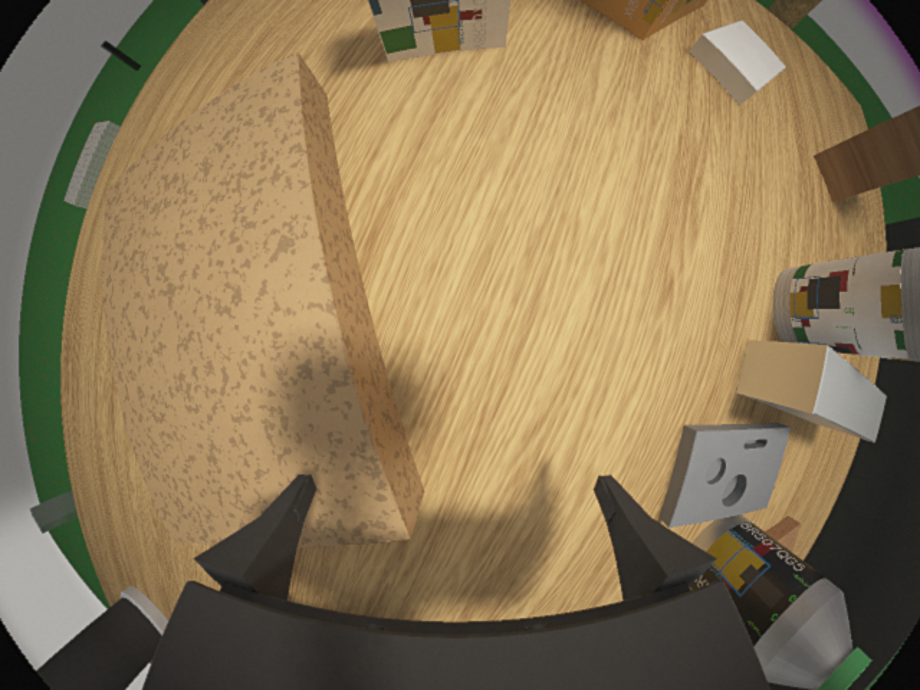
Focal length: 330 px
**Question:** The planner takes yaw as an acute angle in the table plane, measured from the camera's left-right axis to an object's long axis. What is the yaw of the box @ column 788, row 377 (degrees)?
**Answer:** 16

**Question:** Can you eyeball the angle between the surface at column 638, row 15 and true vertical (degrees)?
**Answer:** 0

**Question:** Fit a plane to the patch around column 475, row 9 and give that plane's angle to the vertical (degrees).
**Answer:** 0

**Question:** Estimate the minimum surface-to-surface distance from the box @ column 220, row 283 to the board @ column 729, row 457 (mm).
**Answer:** 133

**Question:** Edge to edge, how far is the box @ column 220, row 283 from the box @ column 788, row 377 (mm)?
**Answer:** 181

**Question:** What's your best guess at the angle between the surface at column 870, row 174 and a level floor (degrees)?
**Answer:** 90

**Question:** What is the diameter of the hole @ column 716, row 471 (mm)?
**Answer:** 16

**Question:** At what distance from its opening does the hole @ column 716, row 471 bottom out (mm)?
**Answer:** 5

